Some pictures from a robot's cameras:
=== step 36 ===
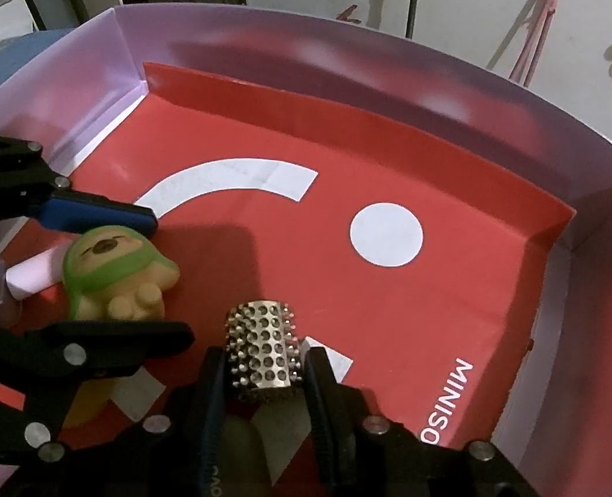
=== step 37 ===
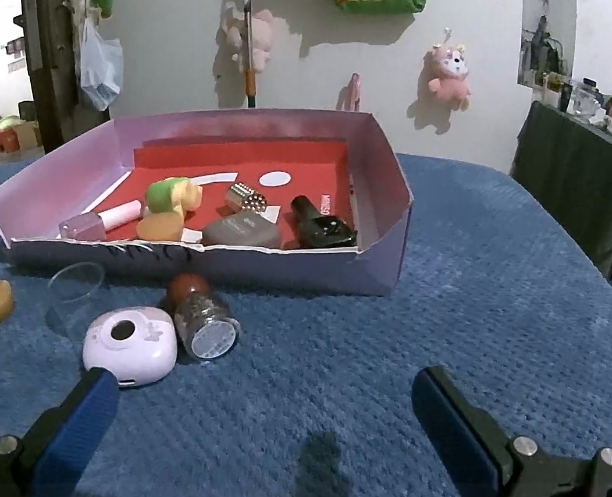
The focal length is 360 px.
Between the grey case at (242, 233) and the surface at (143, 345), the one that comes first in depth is the surface at (143, 345).
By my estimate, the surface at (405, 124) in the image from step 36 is 148 mm from the camera.
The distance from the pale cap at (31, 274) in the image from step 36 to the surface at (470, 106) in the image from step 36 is 209 mm.
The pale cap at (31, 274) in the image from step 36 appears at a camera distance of 129 mm.
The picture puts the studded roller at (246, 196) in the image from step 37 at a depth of 287 mm.
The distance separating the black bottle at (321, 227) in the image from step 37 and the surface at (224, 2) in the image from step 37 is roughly 1298 mm.
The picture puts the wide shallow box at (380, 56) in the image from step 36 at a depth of 136 mm.
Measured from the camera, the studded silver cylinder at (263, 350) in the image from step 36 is 109 mm away.
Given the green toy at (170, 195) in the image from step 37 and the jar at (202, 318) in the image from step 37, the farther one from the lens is the green toy.
